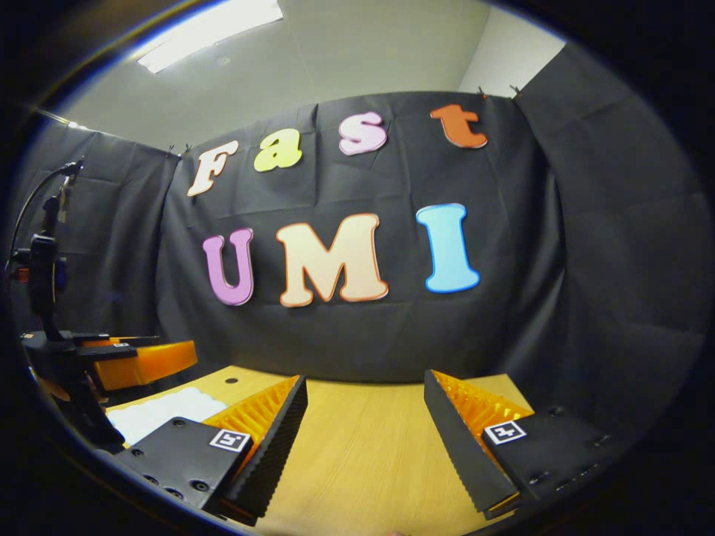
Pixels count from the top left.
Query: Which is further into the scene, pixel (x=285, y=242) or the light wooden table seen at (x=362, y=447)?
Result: Pixel (x=285, y=242).
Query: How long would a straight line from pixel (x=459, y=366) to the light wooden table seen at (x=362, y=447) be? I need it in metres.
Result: Approximately 0.442 metres.
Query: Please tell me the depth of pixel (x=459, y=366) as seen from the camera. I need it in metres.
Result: Approximately 0.677 metres.
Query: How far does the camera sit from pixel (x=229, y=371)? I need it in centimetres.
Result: Approximately 82.9 centimetres.
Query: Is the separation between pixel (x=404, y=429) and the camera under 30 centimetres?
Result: No.
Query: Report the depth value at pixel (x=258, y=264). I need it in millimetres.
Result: Approximately 849 millimetres.
